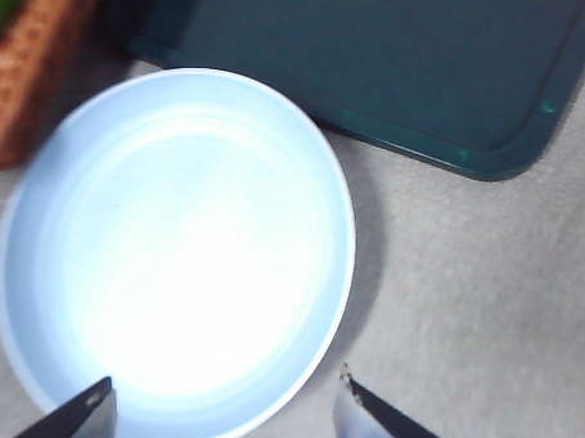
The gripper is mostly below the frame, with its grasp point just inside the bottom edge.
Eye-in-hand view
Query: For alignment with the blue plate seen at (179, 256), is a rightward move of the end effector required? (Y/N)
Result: N
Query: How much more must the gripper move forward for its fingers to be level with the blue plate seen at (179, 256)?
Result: Roughly 198 mm
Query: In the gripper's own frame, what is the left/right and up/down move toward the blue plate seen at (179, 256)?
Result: Left: 26 mm, down: 31 mm
